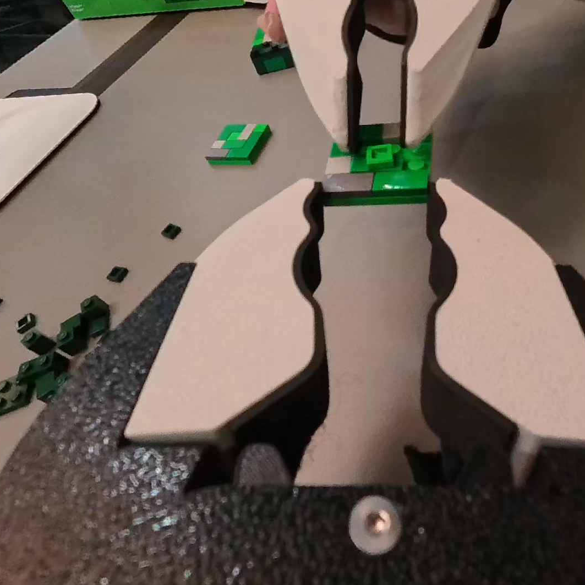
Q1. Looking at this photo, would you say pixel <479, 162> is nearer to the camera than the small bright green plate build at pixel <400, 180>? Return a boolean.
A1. False

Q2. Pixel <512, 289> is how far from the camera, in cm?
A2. 8.2 cm

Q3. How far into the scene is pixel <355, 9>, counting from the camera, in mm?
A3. 116 mm

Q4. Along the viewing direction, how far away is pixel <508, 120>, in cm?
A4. 21.5 cm

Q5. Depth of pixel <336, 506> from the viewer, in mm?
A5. 56 mm

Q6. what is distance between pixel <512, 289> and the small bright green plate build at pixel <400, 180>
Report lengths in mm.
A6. 53 mm

